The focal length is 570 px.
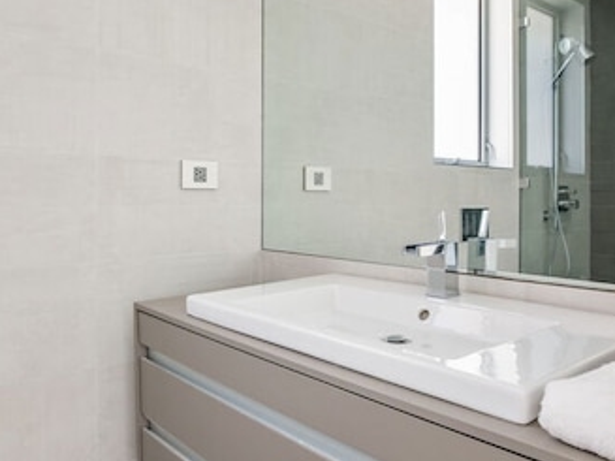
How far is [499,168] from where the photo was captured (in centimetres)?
155

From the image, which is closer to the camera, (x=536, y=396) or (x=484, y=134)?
(x=536, y=396)

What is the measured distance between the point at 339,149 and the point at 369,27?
1.34 ft

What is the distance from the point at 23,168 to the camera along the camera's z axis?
4.67 feet

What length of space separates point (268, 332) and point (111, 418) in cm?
73

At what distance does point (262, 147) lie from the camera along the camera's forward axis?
2029mm

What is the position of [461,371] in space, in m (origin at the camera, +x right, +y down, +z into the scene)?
(0.22, 0.21, 0.91)

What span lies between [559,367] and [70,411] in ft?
4.12

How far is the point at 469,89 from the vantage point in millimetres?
1619

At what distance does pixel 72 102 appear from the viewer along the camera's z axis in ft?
4.94

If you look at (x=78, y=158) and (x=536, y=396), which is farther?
(x=78, y=158)

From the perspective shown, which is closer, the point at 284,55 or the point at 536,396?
the point at 536,396

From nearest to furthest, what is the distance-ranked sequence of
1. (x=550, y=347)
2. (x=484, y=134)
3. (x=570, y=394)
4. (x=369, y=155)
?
(x=570, y=394)
(x=550, y=347)
(x=484, y=134)
(x=369, y=155)

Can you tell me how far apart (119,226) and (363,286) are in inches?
28.5

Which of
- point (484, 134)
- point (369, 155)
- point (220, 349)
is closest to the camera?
point (220, 349)

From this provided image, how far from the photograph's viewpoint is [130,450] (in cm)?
170

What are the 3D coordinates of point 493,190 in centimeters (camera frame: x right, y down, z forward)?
(47, -11, 155)

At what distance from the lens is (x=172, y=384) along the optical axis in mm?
1500

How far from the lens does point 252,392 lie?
123cm

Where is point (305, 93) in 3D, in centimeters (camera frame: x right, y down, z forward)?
(-1, -48, 200)

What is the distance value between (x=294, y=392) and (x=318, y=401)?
67 mm

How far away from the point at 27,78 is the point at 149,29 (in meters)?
0.42

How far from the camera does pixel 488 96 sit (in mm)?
1570
